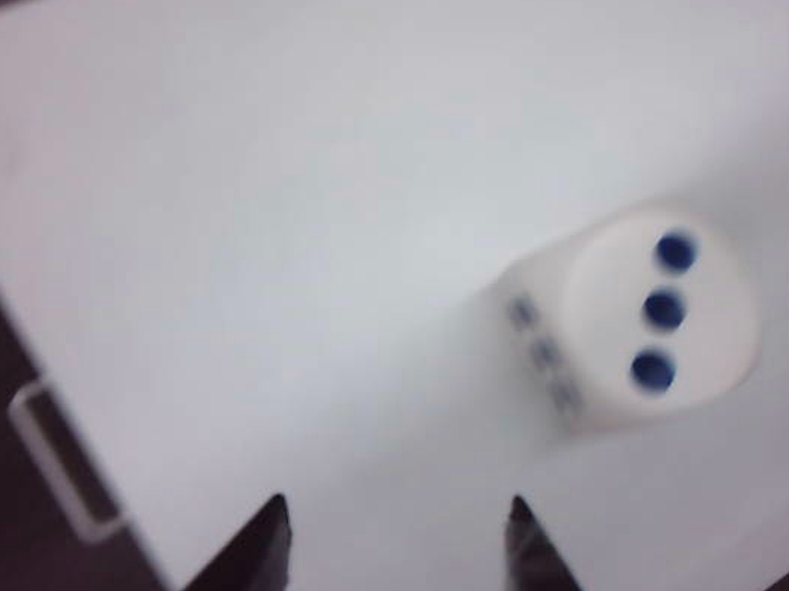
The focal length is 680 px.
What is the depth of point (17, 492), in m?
0.759
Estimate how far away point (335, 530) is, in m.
0.314
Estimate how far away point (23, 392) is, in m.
0.781
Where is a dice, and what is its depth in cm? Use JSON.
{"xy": [635, 314], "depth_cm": 24.9}
